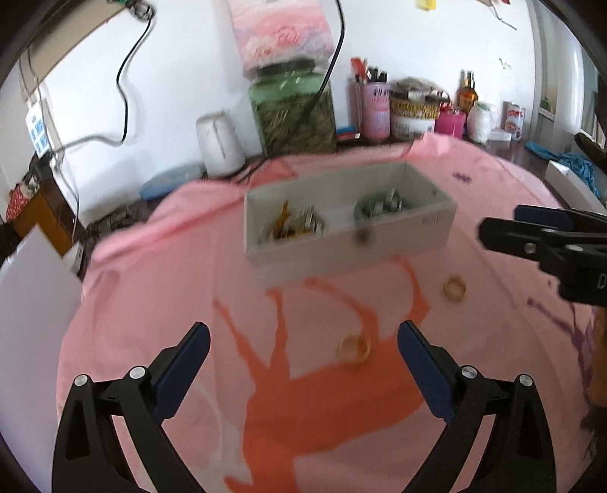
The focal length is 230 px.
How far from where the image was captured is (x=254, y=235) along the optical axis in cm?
21.4

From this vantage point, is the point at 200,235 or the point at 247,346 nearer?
the point at 247,346

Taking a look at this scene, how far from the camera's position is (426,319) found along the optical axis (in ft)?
0.502

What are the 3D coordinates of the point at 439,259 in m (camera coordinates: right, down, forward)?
(0.123, 0.002, 0.187)

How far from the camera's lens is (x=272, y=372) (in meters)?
0.145

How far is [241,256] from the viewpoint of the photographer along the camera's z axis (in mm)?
228

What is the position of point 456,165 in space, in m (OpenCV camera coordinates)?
(0.251, -0.152, 0.303)

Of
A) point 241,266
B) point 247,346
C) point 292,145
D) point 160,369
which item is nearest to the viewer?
point 160,369

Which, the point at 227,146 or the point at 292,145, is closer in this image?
the point at 292,145

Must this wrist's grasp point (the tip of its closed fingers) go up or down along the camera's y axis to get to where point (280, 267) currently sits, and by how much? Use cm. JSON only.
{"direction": "up", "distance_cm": 2.7}

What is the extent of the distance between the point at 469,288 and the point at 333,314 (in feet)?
0.394

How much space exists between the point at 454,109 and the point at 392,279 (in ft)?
1.529

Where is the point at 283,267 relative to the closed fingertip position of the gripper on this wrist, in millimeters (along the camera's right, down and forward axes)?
(-16, -28, 49)

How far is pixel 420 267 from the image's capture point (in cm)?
18.6

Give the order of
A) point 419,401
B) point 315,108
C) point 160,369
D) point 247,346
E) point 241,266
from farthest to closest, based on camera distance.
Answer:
point 315,108, point 241,266, point 247,346, point 419,401, point 160,369

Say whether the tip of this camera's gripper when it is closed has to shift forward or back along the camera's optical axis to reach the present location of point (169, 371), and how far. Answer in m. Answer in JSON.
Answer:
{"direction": "back", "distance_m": 0.064}

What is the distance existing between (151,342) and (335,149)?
1.156 ft

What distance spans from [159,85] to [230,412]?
0.501m

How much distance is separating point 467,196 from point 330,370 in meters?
0.272

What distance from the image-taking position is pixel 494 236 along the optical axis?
0.096 m

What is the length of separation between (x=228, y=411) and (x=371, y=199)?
0.243 metres

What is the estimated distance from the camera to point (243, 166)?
0.404 metres

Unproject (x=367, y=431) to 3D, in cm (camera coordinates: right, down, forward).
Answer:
(3.8, 10.4, 10.8)

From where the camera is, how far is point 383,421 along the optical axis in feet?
0.363

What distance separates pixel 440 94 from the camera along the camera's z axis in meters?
0.317

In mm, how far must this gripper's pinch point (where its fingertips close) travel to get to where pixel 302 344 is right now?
38

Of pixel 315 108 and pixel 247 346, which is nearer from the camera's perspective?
pixel 247 346
